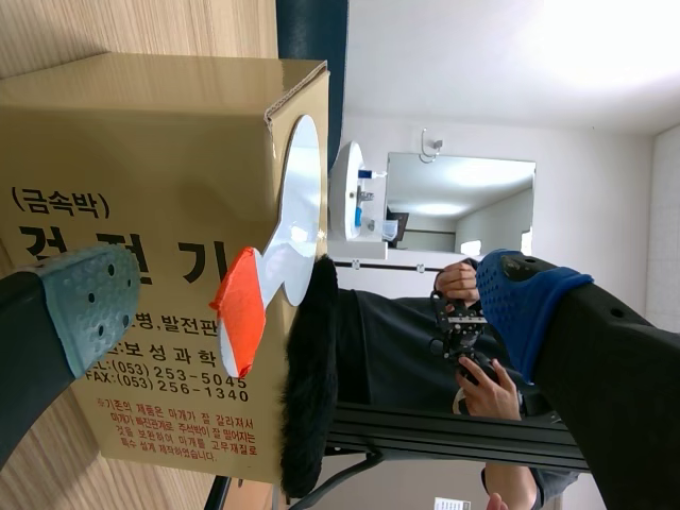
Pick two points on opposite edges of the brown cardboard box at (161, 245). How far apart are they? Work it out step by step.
True size ≈ 19.2 cm
Edge pixels: (158, 464), (164, 57)
Apparent size = √((164 − 158)² + (464 − 57)²) = 407 px
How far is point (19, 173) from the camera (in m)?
0.13
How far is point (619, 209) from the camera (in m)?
2.45
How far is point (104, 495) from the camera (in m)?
0.22
